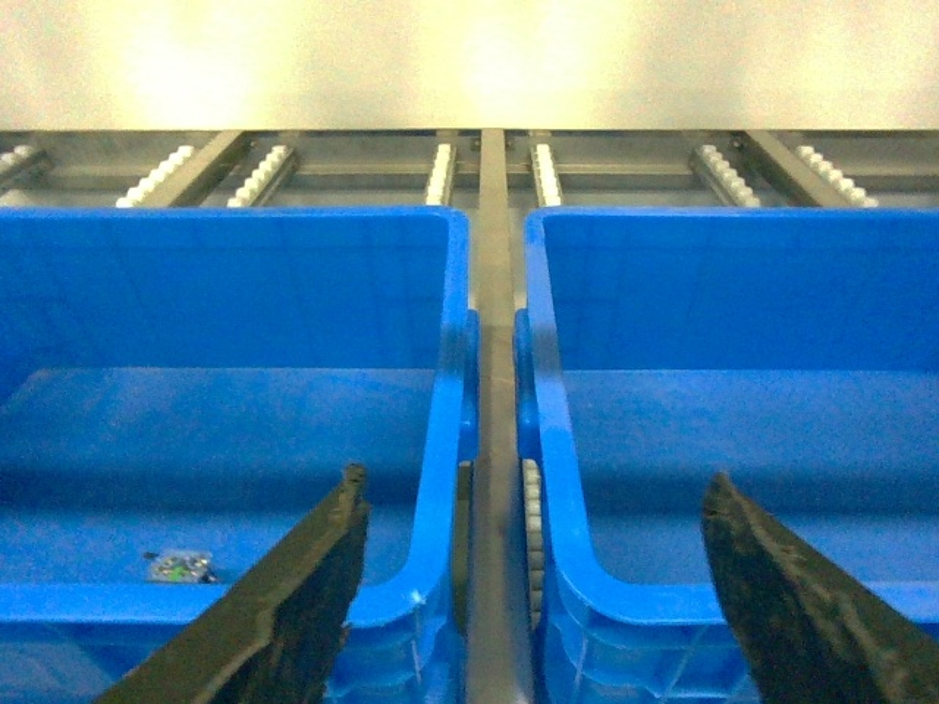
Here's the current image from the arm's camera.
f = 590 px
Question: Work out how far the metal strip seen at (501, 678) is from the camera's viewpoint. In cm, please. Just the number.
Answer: 32.8

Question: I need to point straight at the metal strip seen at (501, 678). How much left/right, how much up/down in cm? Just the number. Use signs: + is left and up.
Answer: 0.0, -24.4

